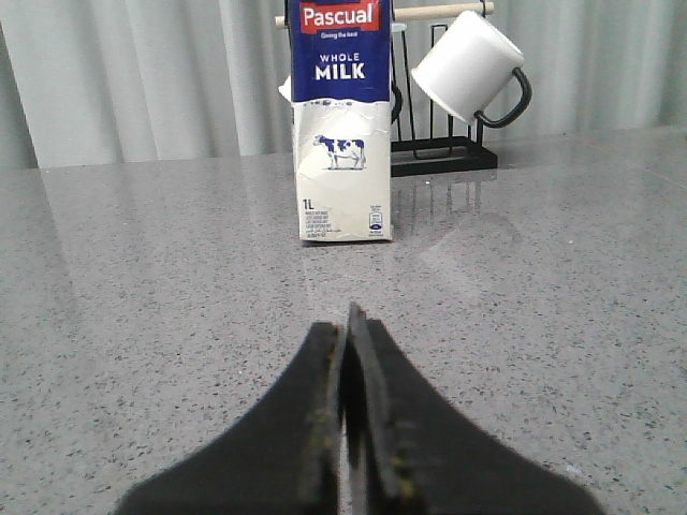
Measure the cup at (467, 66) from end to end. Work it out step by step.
Physical size ≈ 11.5 cm
Endpoints: (438, 41), (521, 112)
Size in the image = √((521 − 438)² + (112 − 41)²) = 109 px
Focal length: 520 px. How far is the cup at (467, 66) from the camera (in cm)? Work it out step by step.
Distance from the camera = focal length × physical size ÷ size in the image = 520 × 11.5 ÷ 109 = 54.9 cm
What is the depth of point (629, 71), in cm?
75.7
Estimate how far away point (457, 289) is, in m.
0.341
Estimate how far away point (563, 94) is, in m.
0.768
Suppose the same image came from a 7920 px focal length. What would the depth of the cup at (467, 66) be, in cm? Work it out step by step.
Distance from the camera = focal length × physical size ÷ size in the image = 7920 × 11.5 ÷ 109 = 835.6 cm
